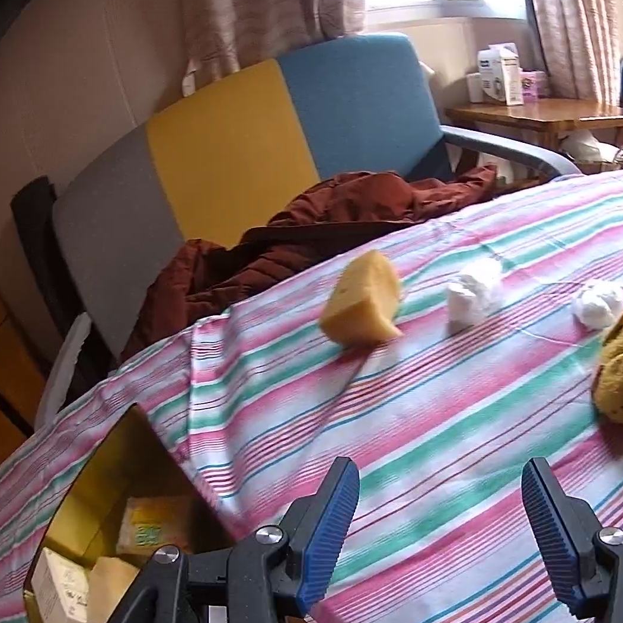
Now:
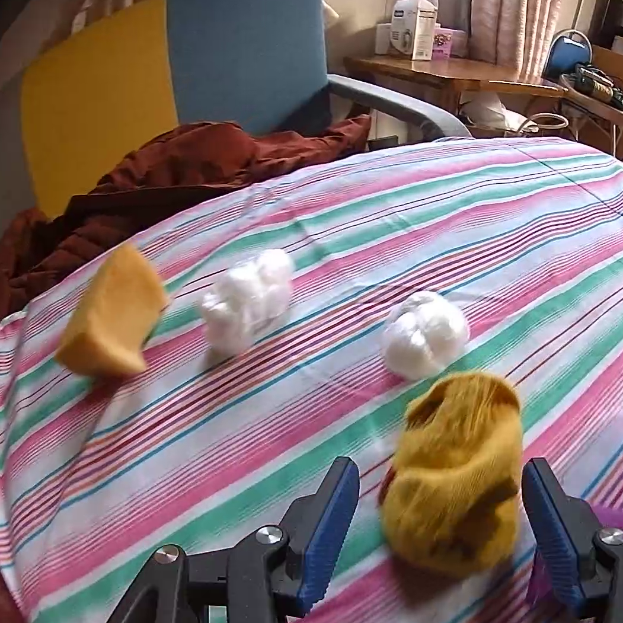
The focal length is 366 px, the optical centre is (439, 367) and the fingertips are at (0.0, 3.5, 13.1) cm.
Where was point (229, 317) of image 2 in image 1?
[471, 298]
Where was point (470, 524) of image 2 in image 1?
out of view
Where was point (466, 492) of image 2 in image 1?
out of view
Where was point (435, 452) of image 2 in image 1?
out of view
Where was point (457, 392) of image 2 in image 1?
out of view
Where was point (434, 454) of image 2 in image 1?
out of view
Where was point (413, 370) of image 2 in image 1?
[600, 320]
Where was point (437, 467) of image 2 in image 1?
out of view
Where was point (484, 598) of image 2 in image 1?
out of view
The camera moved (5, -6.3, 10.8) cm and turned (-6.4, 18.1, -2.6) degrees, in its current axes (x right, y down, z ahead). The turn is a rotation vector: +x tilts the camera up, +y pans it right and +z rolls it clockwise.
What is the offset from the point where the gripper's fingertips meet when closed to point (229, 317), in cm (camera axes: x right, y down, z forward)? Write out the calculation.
In image 1: (471, 298)
Lens distortion: too large to triangulate
Estimated depth ≈ 17.1 cm
Right of the camera ≈ -11.3 cm
Down from the camera ≈ -2.7 cm
From the fingertips = (right, down, depth) − fingertips = (-11.3, -2.7, 17.1) − (0.0, 3.5, 13.1) = (-11.3, -6.2, 4.0) cm
Would closing now pinch that exact spot? no
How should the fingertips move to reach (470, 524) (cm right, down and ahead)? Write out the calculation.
In image 1: out of view, so can't triangulate
Estimated depth ≈ 11.1 cm
Right of the camera ≈ 1.0 cm
Down from the camera ≈ 5.1 cm
From the fingertips = (right, down, depth) − fingertips = (1.0, 5.1, 11.1) − (0.0, 3.5, 13.1) = (1.0, 1.6, -2.0) cm
Would closing now pinch that exact spot? maybe
